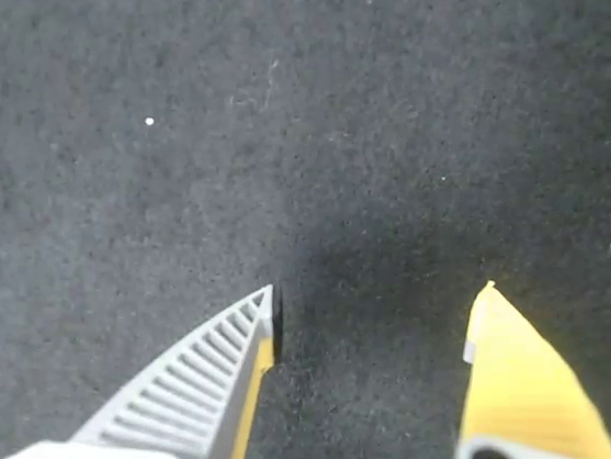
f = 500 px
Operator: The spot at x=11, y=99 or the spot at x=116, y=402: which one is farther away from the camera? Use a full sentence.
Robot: Of the spot at x=11, y=99 and the spot at x=116, y=402, the more remote from the camera is the spot at x=11, y=99.
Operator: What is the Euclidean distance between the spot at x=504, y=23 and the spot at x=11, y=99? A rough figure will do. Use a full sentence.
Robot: The distance from the spot at x=504, y=23 to the spot at x=11, y=99 is 5in.
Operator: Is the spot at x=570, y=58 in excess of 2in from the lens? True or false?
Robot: True
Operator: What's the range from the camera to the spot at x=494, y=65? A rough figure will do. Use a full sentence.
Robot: The distance between the lens and the spot at x=494, y=65 is 5in.
